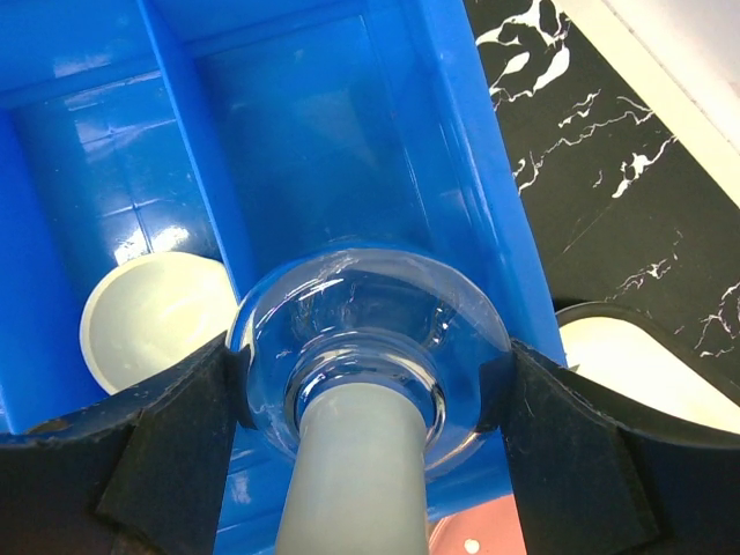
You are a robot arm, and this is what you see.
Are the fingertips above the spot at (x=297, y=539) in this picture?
yes

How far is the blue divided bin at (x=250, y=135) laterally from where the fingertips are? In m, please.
left: 0.054 m

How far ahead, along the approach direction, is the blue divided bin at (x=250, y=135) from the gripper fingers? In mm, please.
102 mm

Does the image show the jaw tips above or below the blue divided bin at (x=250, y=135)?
below

